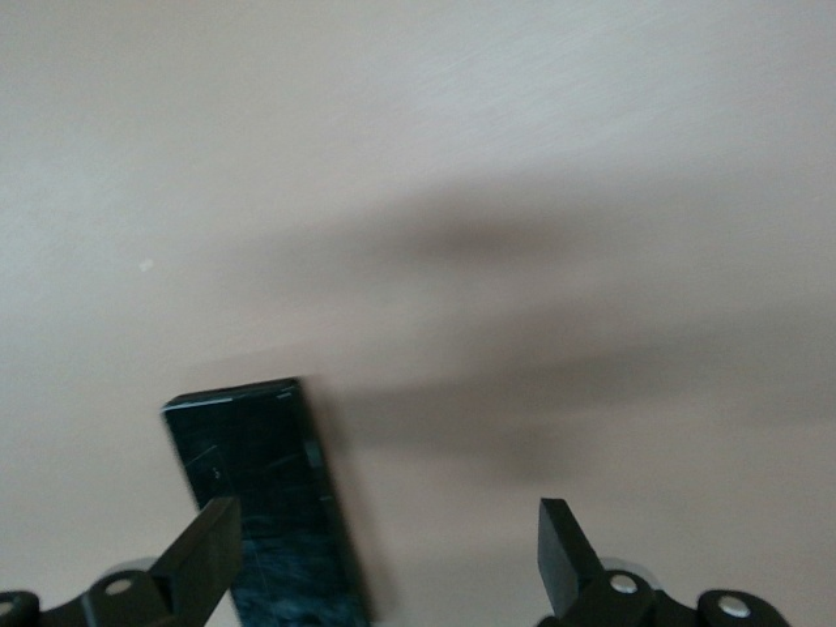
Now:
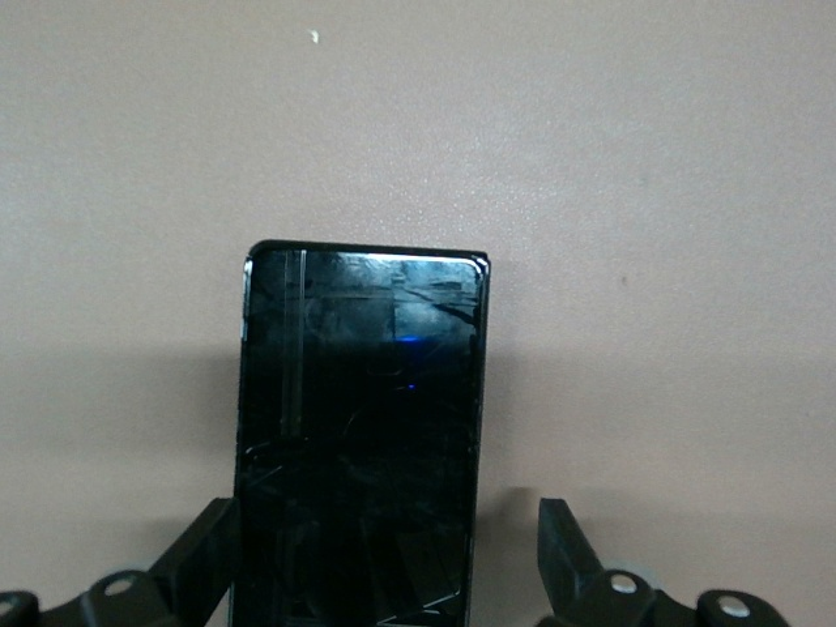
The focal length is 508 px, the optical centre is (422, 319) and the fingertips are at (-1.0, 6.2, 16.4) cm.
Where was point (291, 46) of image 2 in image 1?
[133, 276]
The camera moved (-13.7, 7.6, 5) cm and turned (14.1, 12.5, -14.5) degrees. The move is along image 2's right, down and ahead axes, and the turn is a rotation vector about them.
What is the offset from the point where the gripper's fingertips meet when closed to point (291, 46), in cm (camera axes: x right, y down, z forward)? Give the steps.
Match in image 1: (133, 276)
Lens distortion: small
With the camera's turn undone = (133, 276) rotated by (-14.1, -12.5, 14.5) degrees = (-25, 306)
Parallax in x = -25 - 291 = -316 px
Pixels from centre = -25 - 422 = -447 px
Depth = (focal length * move right - pixels from centre * move ahead) / parallax = (508 * (-13.7) - (-447) * 5) / (-316) = (-6959.6 - (-2235)) / (-316) = -4724.6 / (-316) = 15.0 cm
Right of the camera = (x - centre x) * depth / focal length = (291 - 422) * 15.0 / 508 = -3.9 cm
Down from the camera = (y - centre y) * depth / focal length = (46 - 319) * 15.0 / 508 = -8.1 cm
From the fingertips = (right, down, depth) - fingertips = (-3.9, -8.1, 15.0) - (-1.0, 6.2, 16.4) = (-2.9, -14.3, -1.4) cm
Would the fingertips close on that exact spot? no
